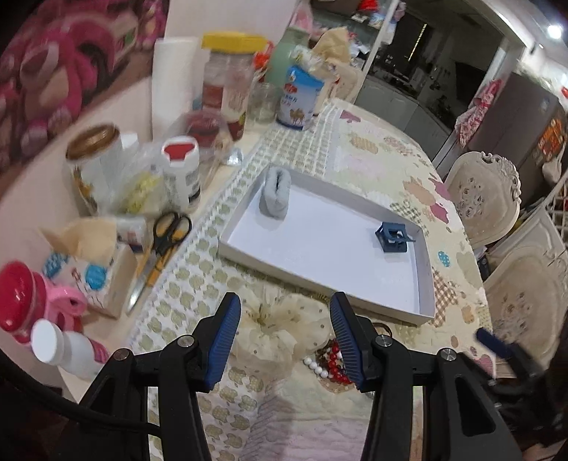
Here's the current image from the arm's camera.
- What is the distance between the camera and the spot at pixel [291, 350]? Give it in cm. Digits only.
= 21.5
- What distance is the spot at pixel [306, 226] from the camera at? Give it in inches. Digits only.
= 14.5
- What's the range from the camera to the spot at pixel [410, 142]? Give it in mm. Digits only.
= 836
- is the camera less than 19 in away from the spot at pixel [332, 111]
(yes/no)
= no
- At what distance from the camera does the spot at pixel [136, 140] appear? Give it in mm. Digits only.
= 283
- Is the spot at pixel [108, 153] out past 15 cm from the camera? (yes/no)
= yes
